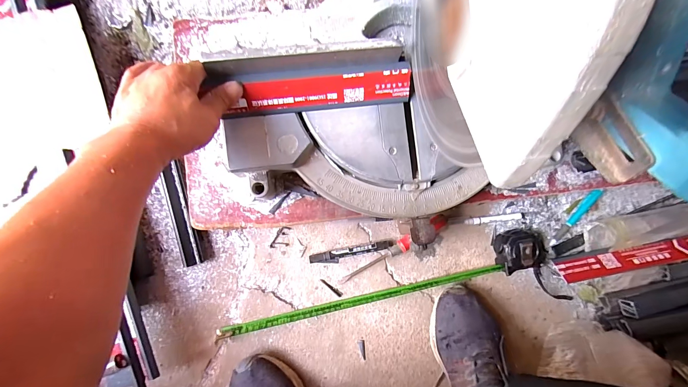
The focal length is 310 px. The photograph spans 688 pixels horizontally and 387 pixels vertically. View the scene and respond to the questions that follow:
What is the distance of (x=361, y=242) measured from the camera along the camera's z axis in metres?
0.501

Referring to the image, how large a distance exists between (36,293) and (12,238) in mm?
38

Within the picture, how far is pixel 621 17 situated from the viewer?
12.6 centimetres

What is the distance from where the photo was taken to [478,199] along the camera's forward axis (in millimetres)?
498

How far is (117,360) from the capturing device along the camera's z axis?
0.414m

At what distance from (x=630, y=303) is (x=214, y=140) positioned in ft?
2.323

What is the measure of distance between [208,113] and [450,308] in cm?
43.9

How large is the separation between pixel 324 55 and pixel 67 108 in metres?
0.451

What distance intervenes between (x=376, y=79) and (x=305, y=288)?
0.330m

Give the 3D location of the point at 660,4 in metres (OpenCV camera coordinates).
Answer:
(0.185, -0.111, 0.180)

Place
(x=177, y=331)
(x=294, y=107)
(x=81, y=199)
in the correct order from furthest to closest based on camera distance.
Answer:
(x=177, y=331), (x=294, y=107), (x=81, y=199)

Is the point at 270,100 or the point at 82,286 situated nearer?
the point at 82,286

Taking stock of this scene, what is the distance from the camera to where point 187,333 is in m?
0.475

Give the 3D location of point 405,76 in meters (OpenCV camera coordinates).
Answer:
(0.076, -0.145, 0.383)

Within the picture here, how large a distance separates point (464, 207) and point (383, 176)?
20.4 cm

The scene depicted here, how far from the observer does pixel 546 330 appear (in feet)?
1.761

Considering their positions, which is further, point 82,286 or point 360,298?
point 360,298

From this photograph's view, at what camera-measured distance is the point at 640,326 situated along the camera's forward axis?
52.9 cm

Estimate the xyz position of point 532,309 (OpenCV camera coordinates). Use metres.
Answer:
(0.330, 0.203, 0.539)

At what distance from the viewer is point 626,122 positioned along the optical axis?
7.86 inches

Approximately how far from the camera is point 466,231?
52.4 cm

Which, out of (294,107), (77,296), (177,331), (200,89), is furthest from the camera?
(177,331)
